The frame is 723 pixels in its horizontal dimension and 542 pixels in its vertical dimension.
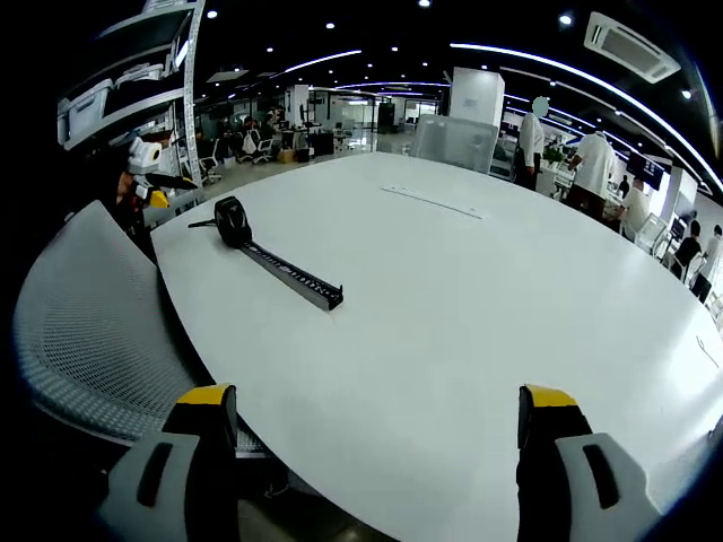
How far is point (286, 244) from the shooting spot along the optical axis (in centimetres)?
40.2

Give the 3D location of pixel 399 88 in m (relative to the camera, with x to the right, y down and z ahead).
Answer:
(0.744, -5.001, 4.869)

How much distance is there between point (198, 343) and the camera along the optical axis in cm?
22.6

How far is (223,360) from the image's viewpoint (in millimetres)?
215

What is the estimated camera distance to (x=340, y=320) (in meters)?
0.273

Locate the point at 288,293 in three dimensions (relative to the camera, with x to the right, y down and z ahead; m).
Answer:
(-0.110, 0.021, 0.305)

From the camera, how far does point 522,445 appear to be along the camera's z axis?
67mm

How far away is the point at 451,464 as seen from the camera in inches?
5.72

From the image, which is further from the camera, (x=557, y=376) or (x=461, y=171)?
(x=461, y=171)

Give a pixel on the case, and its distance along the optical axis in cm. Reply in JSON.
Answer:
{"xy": [234, 220], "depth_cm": 37.1}

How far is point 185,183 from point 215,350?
41.9 cm

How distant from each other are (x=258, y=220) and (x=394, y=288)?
35.8 centimetres

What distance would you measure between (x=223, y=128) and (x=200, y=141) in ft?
6.312

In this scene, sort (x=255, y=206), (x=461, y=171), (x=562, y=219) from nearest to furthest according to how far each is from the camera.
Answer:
1. (x=255, y=206)
2. (x=562, y=219)
3. (x=461, y=171)

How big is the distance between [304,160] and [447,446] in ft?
16.285

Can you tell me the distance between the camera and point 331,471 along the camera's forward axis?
142 millimetres

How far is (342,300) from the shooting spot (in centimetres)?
29.8

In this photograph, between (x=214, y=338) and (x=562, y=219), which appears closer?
(x=214, y=338)
